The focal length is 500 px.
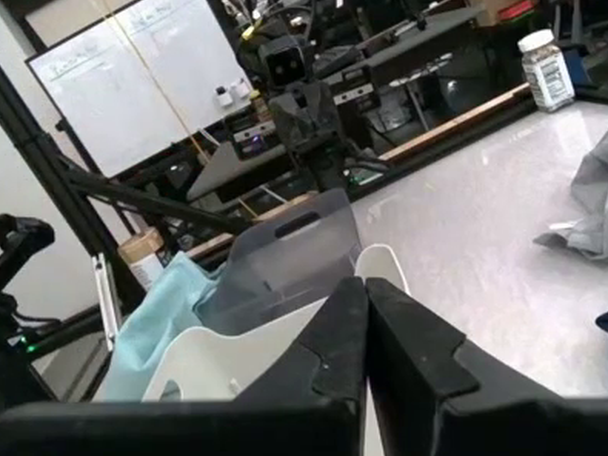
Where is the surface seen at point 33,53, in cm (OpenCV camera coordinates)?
(-164.9, -106.4, 304.6)

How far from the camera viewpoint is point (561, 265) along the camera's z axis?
1.280 feet

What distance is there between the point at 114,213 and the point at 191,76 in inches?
91.64

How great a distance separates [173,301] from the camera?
0.581 m

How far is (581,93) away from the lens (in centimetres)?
68.2

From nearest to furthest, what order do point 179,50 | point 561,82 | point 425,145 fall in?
point 561,82 < point 425,145 < point 179,50

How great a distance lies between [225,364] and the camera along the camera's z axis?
0.408 meters

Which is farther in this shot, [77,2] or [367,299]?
[77,2]

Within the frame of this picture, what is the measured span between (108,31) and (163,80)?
0.414 metres

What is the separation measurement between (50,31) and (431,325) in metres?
3.528

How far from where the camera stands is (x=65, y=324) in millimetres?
843

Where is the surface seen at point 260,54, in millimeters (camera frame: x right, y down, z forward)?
(-50, -201, 578)

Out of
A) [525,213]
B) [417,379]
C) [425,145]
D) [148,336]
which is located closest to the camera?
[417,379]

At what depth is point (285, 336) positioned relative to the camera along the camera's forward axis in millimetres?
391

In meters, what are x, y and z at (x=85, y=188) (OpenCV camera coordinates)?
(-0.321, -0.058, 0.742)

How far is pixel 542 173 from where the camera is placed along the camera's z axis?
1.784 feet

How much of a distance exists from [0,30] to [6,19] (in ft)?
0.286

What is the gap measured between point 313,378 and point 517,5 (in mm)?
2403

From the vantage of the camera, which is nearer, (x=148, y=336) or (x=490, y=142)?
(x=148, y=336)

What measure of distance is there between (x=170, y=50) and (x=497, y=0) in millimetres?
1823

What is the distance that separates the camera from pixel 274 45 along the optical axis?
57.4 centimetres

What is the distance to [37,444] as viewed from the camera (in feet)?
0.121

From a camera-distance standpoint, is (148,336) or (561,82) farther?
(561,82)
